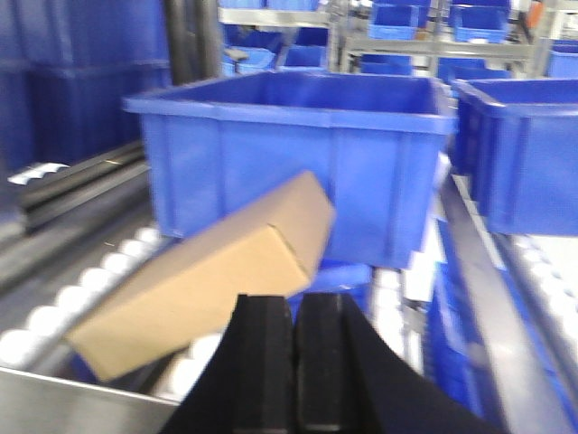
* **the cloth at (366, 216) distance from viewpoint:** Not visible
* **d(the blue bin at (298, 148), the spot at pixel (178, 31)):** 50.3 centimeters
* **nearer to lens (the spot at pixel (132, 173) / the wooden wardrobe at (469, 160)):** Wooden wardrobe not found
* **estimated depth of the cardboard box at (206, 275):** 32.9 centimeters
